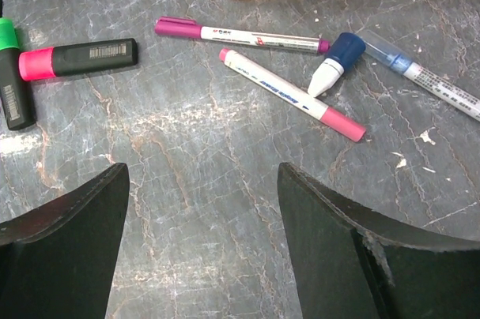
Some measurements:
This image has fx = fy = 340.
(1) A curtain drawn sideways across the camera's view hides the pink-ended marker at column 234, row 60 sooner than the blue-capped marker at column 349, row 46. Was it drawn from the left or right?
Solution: left
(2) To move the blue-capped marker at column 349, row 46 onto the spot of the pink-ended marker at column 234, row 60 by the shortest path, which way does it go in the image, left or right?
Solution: left
